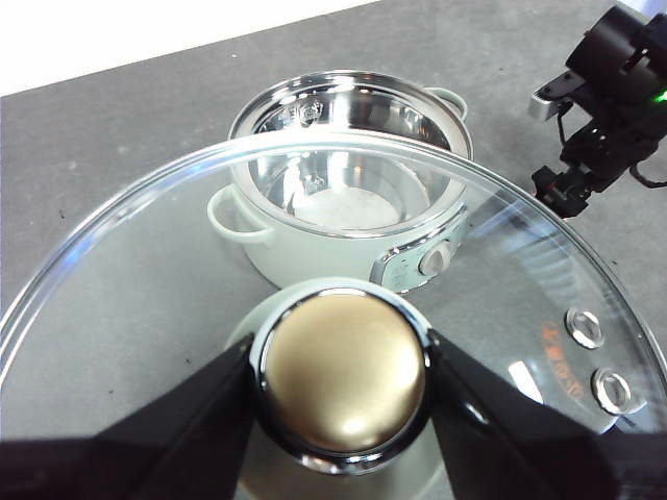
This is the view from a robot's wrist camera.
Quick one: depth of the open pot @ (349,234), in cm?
39.1
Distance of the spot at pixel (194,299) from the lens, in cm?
50.3
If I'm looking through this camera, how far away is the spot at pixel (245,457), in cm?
11.4
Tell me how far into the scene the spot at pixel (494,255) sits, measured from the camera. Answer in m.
0.543
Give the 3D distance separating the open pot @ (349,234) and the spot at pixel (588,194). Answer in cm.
27.1
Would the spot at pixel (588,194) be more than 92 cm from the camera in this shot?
No
